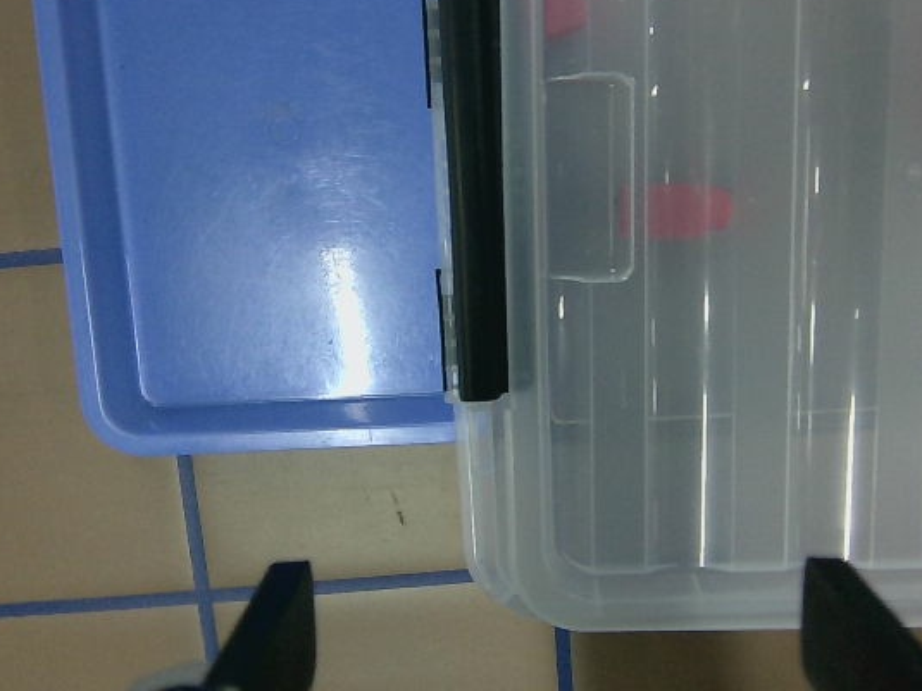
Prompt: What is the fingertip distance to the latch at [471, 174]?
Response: About 19.3cm.

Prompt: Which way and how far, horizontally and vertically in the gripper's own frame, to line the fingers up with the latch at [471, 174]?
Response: Left 2.4cm; up 8.3cm.

